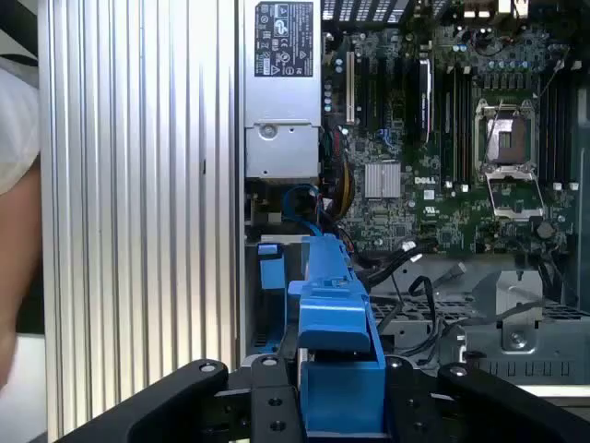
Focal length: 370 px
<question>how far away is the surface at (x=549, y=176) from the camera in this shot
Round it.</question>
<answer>18 in</answer>
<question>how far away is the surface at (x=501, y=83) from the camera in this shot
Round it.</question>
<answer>18 in</answer>
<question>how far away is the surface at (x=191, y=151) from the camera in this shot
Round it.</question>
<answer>19 in</answer>
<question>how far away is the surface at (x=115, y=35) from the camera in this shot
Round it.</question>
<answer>19 in</answer>
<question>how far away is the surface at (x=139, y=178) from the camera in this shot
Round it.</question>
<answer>19 in</answer>
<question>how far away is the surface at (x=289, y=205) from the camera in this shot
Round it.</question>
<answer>15 in</answer>
